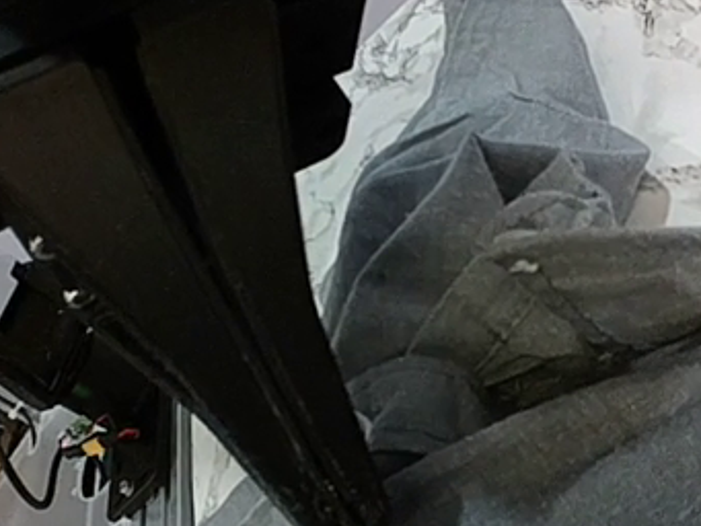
Depth estimate for the spot at pixel (216, 155), please. (in cm) Leave out the unit. 8.8
Depth estimate for the spot at pixel (358, 159), please. (in cm) Leave out the unit. 44.5
Depth estimate for the spot at pixel (424, 140), please. (in cm) Leave out the unit. 26.8
Depth estimate for the spot at pixel (628, 144), please. (in cm) Leave out the unit. 23.8
Depth estimate for the spot at pixel (438, 520), please. (in cm) Leave out the unit. 10.5
Depth estimate for the spot at pixel (223, 62), please. (in cm) Leave out the unit. 9.1
Guess how far the spot at pixel (17, 518) is from the lens. (in cm) Leave out the unit. 63.8
